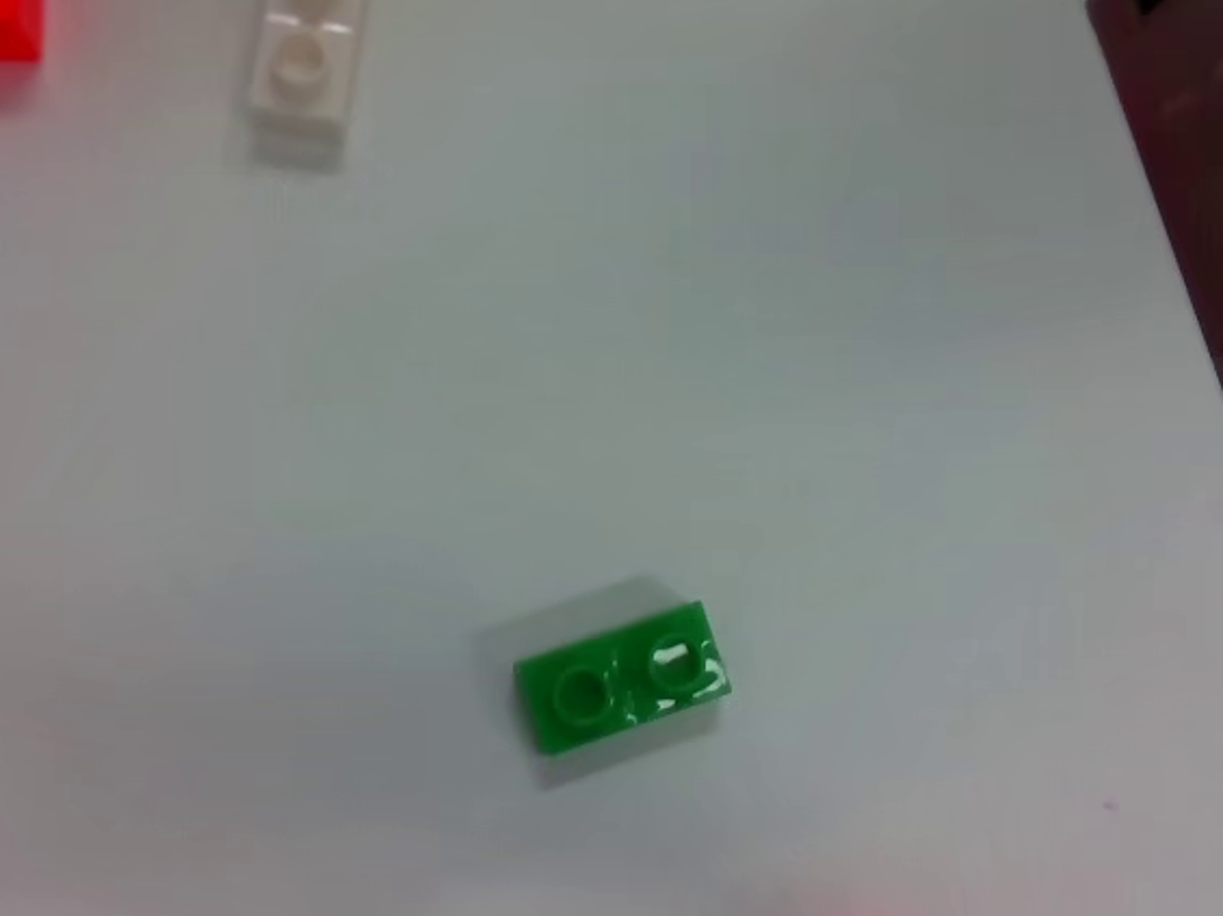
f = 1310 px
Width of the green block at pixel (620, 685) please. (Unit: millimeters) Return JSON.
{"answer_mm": 16}
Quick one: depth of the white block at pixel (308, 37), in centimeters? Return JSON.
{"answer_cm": 22.0}
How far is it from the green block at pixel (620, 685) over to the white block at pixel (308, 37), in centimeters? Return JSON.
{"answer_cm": 11.8}
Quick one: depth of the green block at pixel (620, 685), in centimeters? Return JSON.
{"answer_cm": 21.0}
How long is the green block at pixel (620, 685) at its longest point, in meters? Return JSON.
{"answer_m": 0.033}
